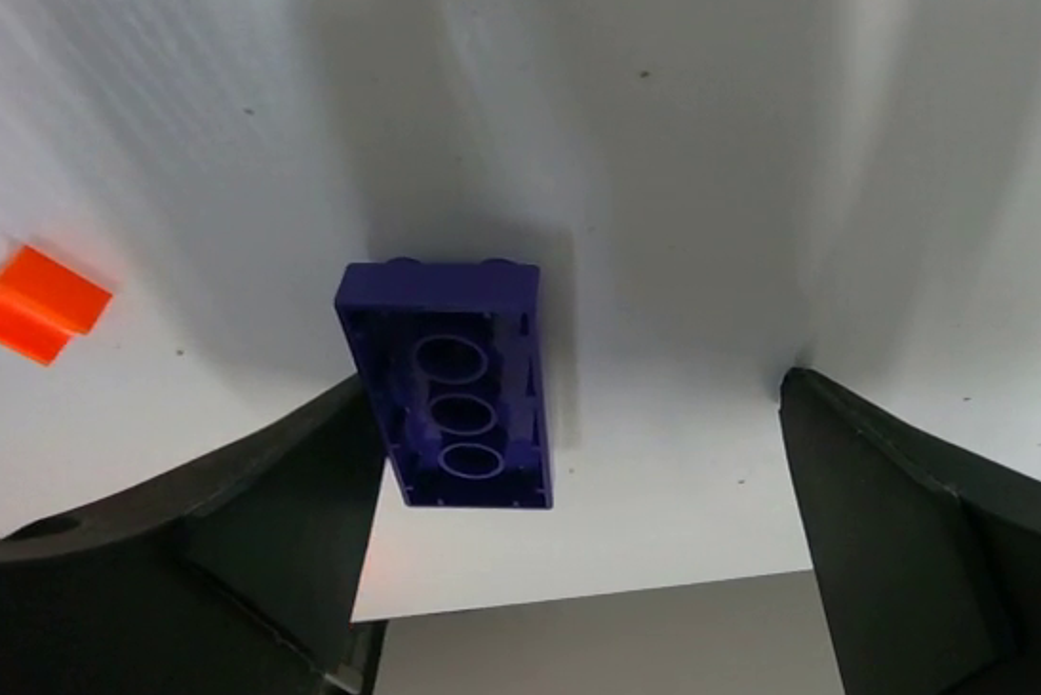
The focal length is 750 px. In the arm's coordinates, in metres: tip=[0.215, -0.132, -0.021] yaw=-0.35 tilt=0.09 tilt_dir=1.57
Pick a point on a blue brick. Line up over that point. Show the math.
Blue brick: at (451, 383)
Going straight down, the gripper lands at: (584, 384)
Offset right in the picture ≈ -0.023 m
Offset up in the picture ≈ 0.015 m
Picture right, in the arm's axes = (cos(yaw), sin(yaw)) = (cos(-0.35), sin(-0.35)) = (0.939, -0.343)
Picture up, in the arm's axes = (-sin(yaw), cos(yaw)) = (0.343, 0.939)
Move = offset right × picture right + offset up × picture up = -0.023 × (0.939, -0.343) + 0.015 × (0.343, 0.939) = (-0.016, 0.022) m
New position = tip + move = (0.215, -0.132) + (-0.016, 0.022) = (0.199, -0.110) m
Distance to move = √((-0.016)² + 0.022²) = 0.027 m
Lined up before the move (within 0.02 m)? 0.027 ≥ 0.02, so no
